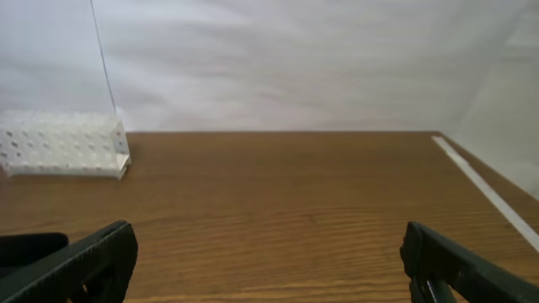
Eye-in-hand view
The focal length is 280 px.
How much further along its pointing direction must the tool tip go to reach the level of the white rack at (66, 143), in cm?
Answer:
26.6 cm.
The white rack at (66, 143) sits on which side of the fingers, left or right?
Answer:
Left for the white rack at (66, 143).
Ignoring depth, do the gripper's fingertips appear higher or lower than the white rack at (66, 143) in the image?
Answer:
In the image, the gripper's fingertips appear lower than the white rack at (66, 143).
